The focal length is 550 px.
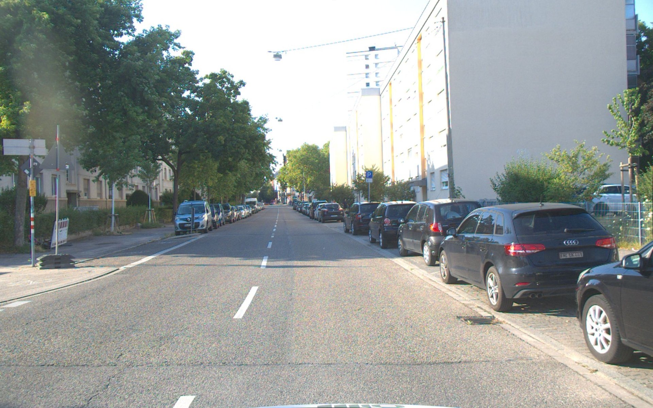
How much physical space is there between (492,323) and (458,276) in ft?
7.75

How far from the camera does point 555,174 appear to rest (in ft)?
80.0

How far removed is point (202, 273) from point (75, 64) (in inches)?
403

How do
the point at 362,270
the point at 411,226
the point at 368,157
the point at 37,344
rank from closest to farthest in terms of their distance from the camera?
the point at 37,344 → the point at 362,270 → the point at 411,226 → the point at 368,157

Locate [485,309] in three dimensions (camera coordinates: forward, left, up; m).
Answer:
(8.28, -2.31, -1.57)

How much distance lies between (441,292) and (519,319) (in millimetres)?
2444

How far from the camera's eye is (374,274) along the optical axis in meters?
12.4

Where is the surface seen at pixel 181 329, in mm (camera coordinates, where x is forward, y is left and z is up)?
(6929, 1896, -1552)

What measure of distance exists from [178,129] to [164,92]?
25568 millimetres

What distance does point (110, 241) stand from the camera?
26.5 metres

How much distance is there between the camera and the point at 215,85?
43.7 m

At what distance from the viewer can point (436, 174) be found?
42.8 meters

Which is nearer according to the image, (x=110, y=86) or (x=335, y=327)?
(x=335, y=327)

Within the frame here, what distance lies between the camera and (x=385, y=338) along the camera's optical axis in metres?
6.50

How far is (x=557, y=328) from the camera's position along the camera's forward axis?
6.80 m

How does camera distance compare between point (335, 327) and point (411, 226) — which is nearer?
point (335, 327)

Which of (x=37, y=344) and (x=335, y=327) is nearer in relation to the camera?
(x=37, y=344)

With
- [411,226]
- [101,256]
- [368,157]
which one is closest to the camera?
[411,226]

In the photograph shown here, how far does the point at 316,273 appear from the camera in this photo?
1269 centimetres

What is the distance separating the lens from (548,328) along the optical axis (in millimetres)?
6901

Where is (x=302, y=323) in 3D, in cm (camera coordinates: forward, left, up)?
(741, 40, -157)

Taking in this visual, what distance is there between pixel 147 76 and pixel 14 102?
13.8ft

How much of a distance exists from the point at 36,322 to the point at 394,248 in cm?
1299
